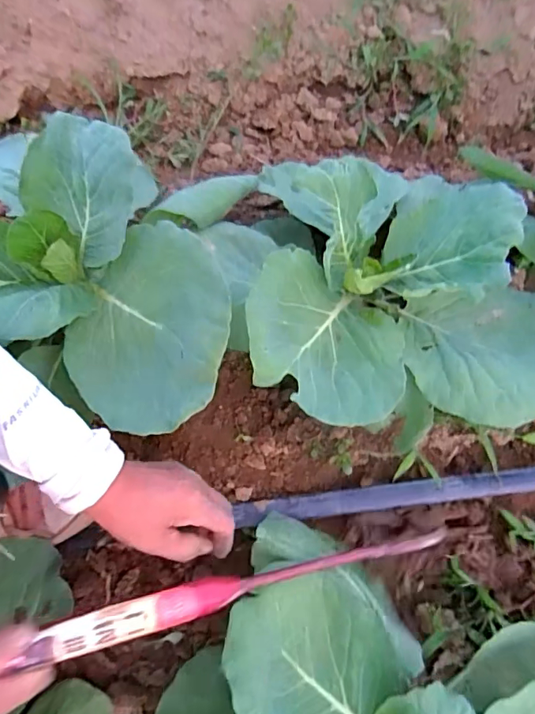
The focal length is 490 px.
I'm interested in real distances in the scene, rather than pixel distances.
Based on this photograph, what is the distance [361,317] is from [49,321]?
0.278 m

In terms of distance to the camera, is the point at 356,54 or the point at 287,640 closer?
the point at 287,640

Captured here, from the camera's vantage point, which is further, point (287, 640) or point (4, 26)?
point (4, 26)

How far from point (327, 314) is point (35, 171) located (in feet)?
1.022

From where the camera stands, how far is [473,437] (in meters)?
0.481

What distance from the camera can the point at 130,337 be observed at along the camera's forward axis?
45.9 centimetres

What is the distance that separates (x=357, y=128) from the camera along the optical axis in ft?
2.507

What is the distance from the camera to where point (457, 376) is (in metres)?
0.429

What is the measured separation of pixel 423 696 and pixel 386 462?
203 millimetres

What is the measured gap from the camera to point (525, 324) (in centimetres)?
47.0

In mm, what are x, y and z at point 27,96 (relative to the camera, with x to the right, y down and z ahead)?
(-377, -410, 784)

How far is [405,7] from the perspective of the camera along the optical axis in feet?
2.490

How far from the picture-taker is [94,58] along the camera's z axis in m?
0.768

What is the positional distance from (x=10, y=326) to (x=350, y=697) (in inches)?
15.81

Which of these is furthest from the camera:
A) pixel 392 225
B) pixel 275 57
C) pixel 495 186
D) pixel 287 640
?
pixel 275 57

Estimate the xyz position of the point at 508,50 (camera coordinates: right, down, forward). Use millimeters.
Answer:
(383, -484, 750)

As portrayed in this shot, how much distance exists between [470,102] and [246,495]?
0.740m

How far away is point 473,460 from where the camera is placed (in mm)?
501

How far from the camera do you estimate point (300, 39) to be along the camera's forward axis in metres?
0.744

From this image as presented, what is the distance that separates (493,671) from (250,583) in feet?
0.810

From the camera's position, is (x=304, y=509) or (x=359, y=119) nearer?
(x=304, y=509)

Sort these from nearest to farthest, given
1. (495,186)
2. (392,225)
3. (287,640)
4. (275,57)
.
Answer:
(287,640), (495,186), (392,225), (275,57)

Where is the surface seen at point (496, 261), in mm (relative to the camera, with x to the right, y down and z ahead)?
(204, -84, 421)
